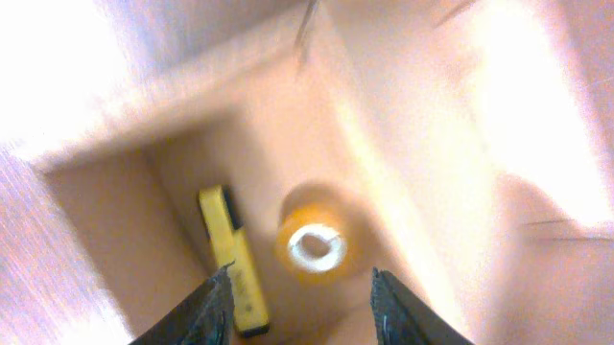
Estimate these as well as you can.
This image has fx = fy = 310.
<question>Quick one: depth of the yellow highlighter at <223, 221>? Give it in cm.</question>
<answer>About 23.5 cm</answer>
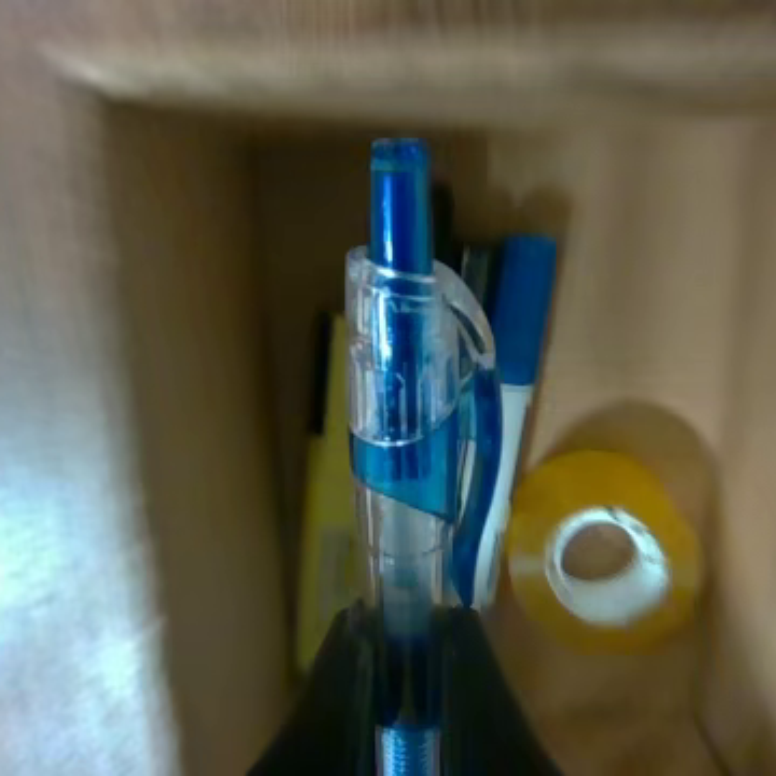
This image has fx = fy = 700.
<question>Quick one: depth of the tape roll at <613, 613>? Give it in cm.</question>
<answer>About 20.2 cm</answer>
